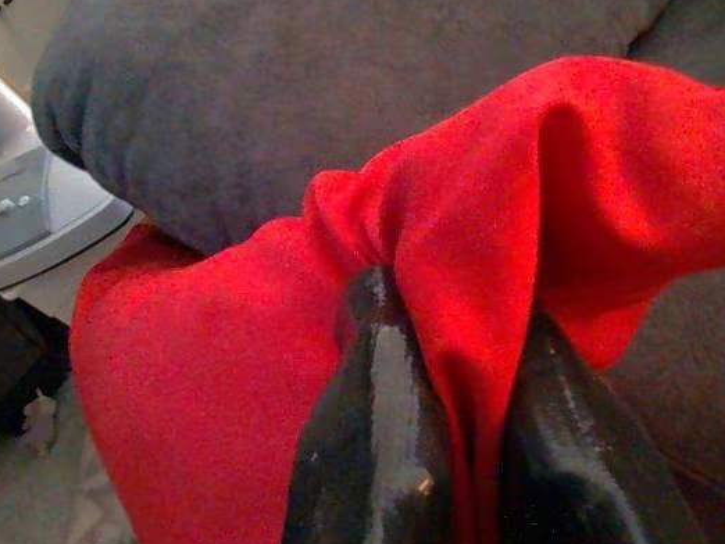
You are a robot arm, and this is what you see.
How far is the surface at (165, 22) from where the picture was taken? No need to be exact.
8 in

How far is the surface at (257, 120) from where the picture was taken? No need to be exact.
7 in

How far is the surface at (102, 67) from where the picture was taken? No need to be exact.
8 in

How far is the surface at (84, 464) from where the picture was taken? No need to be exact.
33 in

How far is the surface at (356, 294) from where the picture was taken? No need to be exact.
3 in

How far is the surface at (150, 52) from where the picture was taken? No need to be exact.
8 in

